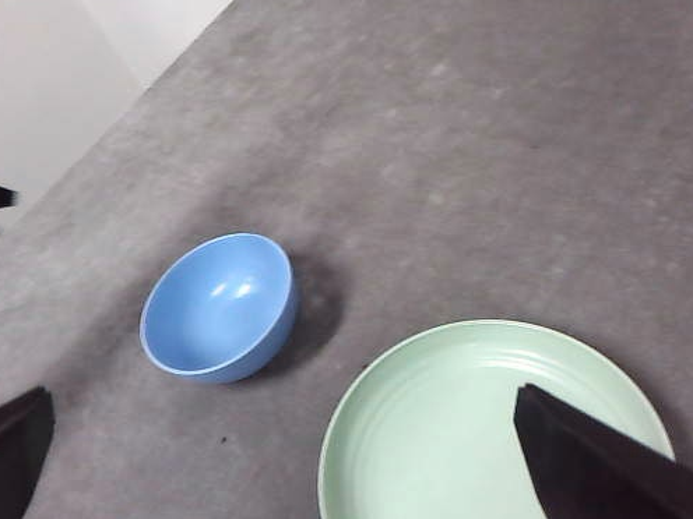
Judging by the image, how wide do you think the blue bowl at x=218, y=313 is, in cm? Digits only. 13.1
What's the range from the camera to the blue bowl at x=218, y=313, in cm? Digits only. 55.2
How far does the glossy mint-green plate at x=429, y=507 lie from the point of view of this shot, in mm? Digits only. 385
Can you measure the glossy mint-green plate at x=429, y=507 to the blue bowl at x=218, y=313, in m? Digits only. 0.244
